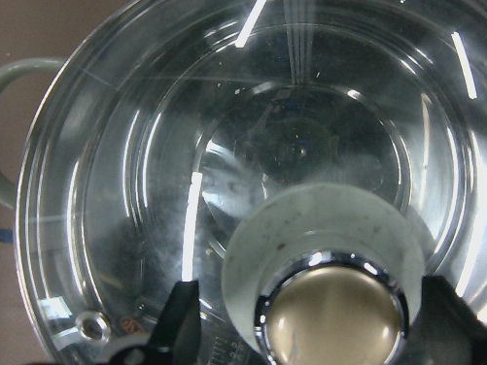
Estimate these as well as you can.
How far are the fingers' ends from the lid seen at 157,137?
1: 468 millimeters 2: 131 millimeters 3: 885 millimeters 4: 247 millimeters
2
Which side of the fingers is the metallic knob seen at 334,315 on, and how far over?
Right by 5 millimeters
